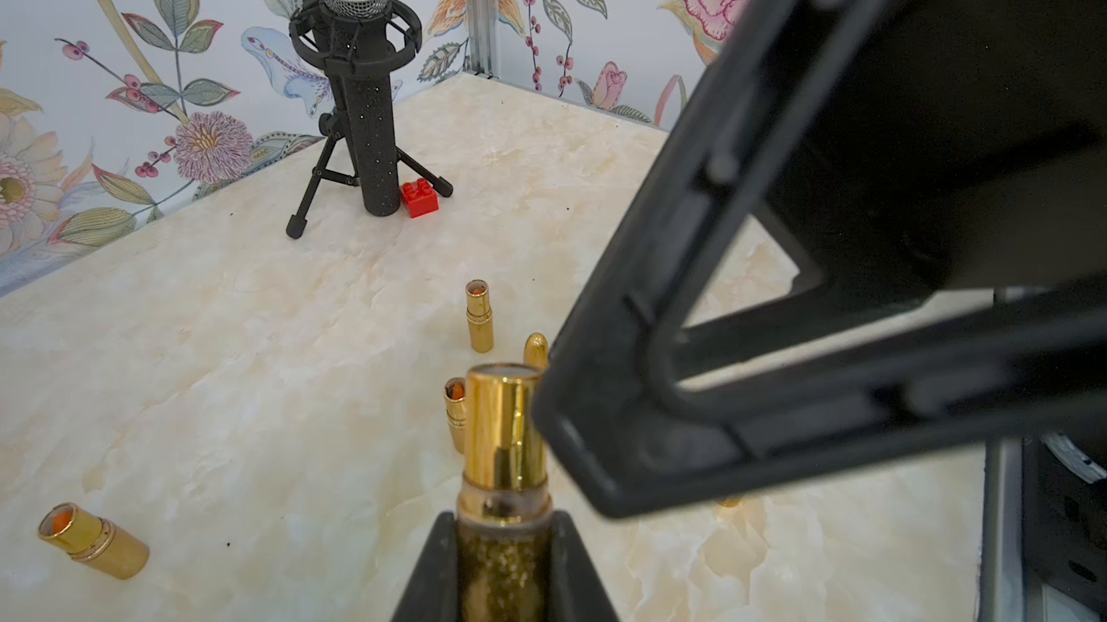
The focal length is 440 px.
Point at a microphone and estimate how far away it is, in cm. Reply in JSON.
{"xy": [343, 21], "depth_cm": 31.8}
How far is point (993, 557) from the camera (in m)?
0.243
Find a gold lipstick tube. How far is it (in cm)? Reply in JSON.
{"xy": [518, 603], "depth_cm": 7.9}
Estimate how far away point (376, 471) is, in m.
0.288
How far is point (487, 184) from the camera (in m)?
0.516
